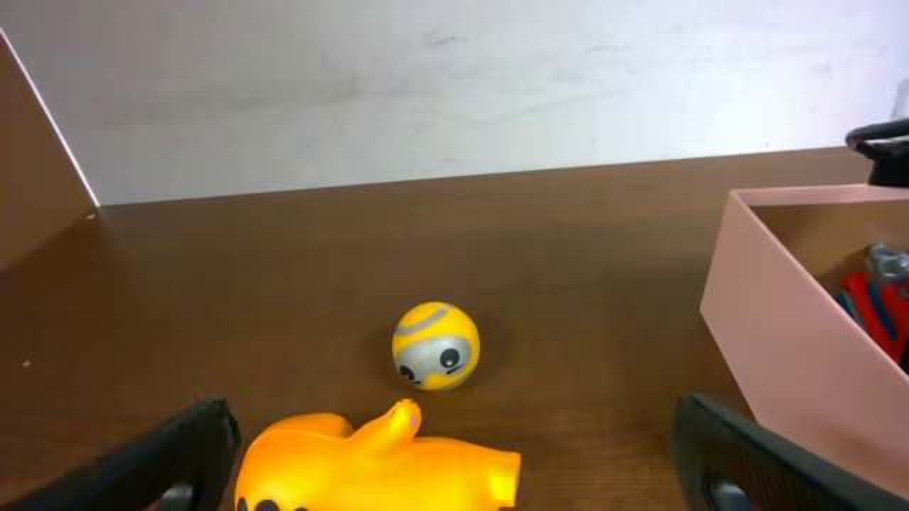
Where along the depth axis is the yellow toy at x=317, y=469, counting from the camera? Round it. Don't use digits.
twenty-one centimetres
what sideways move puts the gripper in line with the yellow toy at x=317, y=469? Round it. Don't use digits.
six centimetres left
